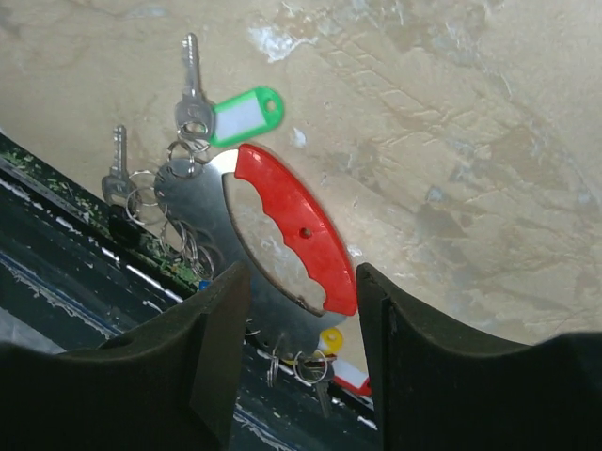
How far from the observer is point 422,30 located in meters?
0.163

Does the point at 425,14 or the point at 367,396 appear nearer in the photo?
the point at 425,14

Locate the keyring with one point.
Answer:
(195,115)

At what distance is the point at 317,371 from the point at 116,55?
0.757 ft

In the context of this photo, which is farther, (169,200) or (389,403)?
(169,200)

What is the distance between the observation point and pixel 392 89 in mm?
175

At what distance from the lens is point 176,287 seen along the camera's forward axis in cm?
26.1

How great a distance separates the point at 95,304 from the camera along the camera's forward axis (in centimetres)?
27.3

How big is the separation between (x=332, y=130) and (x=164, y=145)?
3.94 inches

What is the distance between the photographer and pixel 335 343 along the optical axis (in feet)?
0.793

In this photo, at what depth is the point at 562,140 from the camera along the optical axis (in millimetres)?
167

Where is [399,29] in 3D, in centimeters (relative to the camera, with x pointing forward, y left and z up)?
(16.5, -4.2, 9.1)

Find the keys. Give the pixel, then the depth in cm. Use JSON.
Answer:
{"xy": [191, 70], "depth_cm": 19.5}

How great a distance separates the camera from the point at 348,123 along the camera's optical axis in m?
0.186

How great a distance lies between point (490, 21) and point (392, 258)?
122mm

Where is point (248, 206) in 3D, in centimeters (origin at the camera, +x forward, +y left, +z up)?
(21.8, 3.4, 1.4)

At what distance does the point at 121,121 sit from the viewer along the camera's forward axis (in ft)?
0.708

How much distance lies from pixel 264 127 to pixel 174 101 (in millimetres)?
54

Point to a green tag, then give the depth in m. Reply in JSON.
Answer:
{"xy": [246, 115], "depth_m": 0.196}
